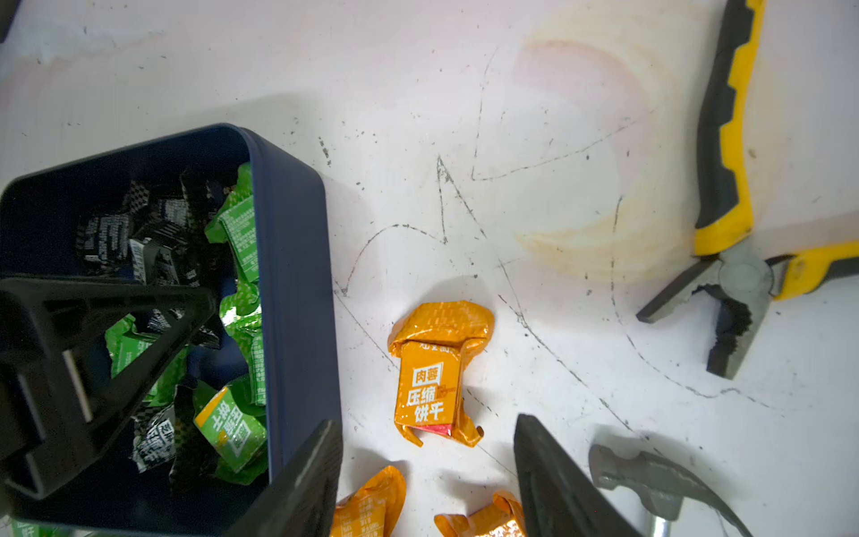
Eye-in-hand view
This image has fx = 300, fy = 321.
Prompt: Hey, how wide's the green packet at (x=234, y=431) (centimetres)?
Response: 2.9 centimetres

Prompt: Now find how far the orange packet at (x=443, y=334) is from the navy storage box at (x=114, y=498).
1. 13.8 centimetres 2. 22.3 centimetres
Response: 2

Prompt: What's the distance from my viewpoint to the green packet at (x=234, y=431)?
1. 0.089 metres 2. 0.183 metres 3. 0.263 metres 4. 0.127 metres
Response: 2

